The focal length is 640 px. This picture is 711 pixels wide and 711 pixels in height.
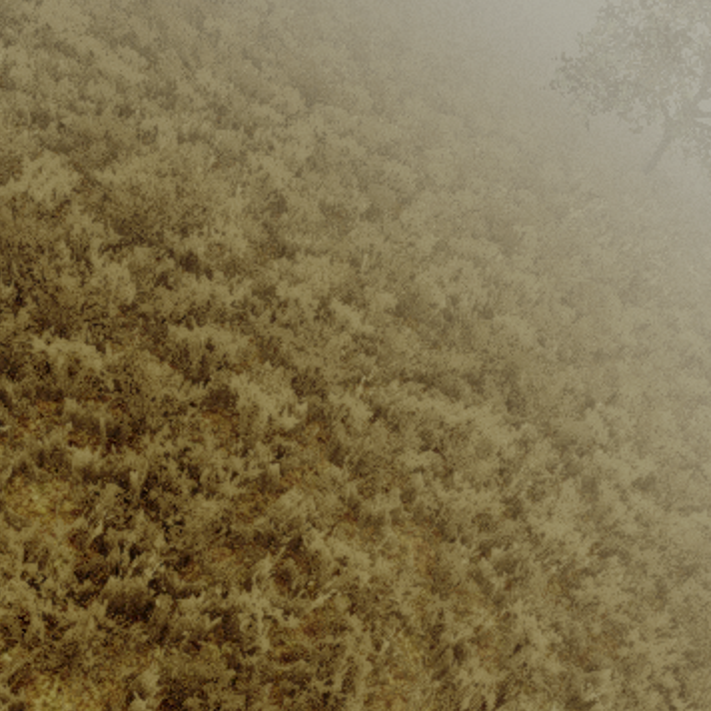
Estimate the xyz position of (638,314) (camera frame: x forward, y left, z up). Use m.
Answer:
(11.17, -5.16, 0.73)

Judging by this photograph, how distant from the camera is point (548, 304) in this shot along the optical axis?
418 inches

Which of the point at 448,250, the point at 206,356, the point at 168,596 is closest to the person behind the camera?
the point at 168,596

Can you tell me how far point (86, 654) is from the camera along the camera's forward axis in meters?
3.51

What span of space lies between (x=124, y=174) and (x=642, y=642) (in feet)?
22.6

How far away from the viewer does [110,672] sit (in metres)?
3.91

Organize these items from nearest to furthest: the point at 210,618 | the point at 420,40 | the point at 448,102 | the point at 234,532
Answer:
the point at 210,618 < the point at 234,532 < the point at 448,102 < the point at 420,40

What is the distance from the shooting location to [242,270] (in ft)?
23.6

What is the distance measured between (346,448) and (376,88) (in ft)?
34.9

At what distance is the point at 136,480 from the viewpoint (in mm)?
4574

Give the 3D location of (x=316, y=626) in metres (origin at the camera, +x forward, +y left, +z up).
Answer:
(4.65, 0.27, -2.02)

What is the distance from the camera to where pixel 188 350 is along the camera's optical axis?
18.7ft

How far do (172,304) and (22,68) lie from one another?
4241 mm

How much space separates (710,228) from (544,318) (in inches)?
555

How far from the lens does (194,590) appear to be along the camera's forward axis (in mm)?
4398

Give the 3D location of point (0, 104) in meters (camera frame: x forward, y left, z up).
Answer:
(7.86, 3.82, 2.70)

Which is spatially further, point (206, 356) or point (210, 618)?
point (206, 356)

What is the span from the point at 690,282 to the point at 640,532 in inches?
385

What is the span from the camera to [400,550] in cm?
551

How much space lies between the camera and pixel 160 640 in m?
4.12

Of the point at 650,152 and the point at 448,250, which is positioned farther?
the point at 650,152

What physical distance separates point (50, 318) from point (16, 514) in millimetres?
1840

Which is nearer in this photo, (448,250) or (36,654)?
(36,654)
